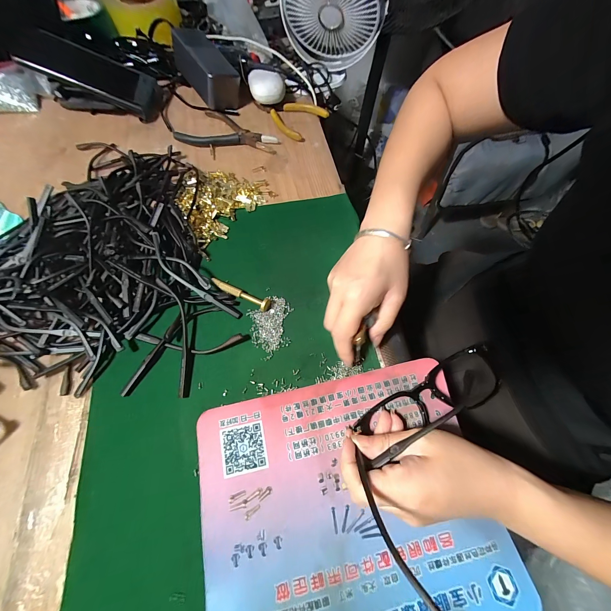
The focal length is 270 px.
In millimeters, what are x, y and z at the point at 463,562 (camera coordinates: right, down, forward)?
(123, 200, 206)

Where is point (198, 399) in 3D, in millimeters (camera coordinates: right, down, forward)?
(-104, 91, 258)

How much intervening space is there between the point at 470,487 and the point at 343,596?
0.421 feet

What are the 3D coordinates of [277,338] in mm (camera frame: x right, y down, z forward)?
(-29, 35, 281)

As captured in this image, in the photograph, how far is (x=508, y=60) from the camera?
0.688 ft

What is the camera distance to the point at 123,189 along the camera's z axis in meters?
0.334

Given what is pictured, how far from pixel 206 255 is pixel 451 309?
12.70 inches

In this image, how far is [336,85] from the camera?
1.572 ft

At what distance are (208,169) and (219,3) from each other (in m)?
0.353

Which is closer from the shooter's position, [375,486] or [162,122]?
[375,486]

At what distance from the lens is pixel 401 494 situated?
17.5 cm

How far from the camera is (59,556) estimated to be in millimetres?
208

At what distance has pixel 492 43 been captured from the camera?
9.18 inches

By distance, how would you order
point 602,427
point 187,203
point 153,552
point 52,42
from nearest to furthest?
point 153,552
point 602,427
point 187,203
point 52,42

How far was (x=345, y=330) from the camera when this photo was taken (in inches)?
8.94

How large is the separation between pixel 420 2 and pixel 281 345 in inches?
38.88

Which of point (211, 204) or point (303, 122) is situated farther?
point (303, 122)

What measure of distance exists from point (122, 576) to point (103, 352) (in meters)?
0.185

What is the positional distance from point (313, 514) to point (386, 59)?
1.183 meters

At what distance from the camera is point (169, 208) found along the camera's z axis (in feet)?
1.064

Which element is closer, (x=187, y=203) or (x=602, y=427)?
(x=602, y=427)

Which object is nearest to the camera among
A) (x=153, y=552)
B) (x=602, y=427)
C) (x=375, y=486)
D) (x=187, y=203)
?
(x=375, y=486)

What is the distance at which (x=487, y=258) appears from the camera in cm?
35.7
